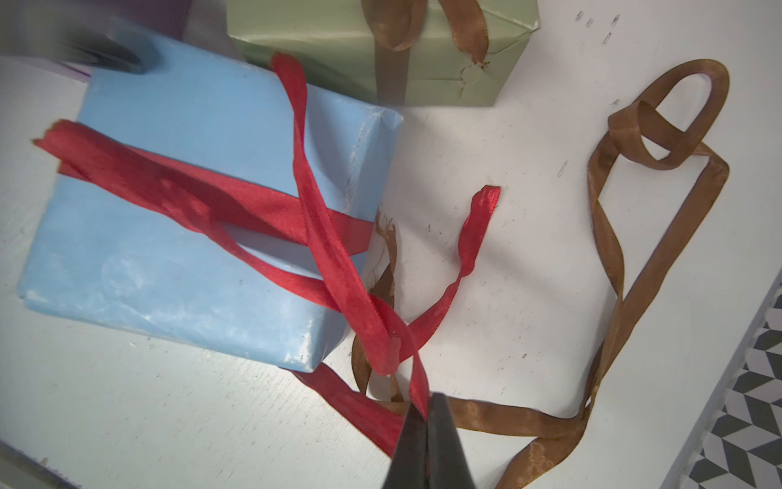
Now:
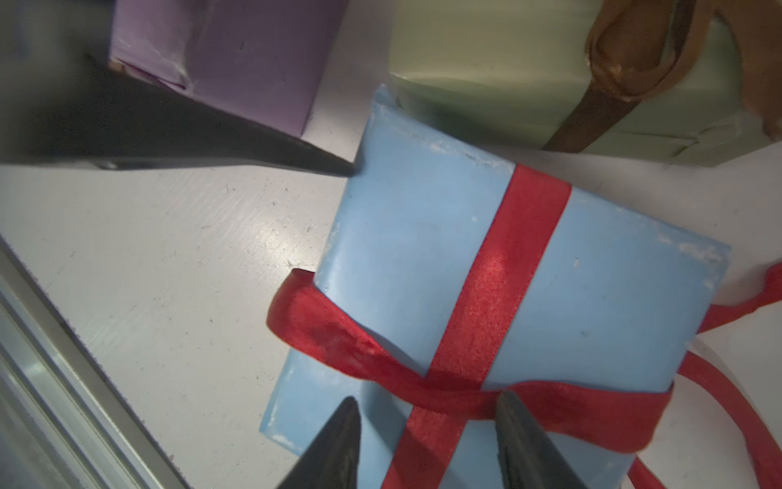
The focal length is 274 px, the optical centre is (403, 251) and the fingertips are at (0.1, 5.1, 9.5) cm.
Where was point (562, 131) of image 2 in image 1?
[379, 81]
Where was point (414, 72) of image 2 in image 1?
[251, 35]
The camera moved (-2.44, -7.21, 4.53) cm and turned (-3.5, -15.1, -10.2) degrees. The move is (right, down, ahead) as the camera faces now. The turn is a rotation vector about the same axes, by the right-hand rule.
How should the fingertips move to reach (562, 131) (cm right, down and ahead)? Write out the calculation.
Match in image 1: (379, 81)
Lens distortion: small, but non-square pixels can throw off triangulation
Depth ≈ 13.8 cm
Right of the camera ≈ 8.0 cm
Down from the camera ≈ -5.7 cm
Offset = (right, down, depth) - fingertips = (8.0, -5.7, 13.8) - (0.1, 5.1, 9.5) = (7.9, -10.8, 4.3) cm
Between the fingers? no
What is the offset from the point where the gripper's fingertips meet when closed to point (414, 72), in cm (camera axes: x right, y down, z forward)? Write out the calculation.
Match in image 1: (251, 35)
Lens distortion: small, but non-square pixels can throw off triangulation
Depth ≈ 11.4 cm
Right of the camera ≈ 0.4 cm
Down from the camera ≈ -7.0 cm
Offset = (right, down, depth) - fingertips = (0.4, -7.0, 11.4) - (0.1, 5.1, 9.5) = (0.3, -12.1, 1.9) cm
Between the fingers? no
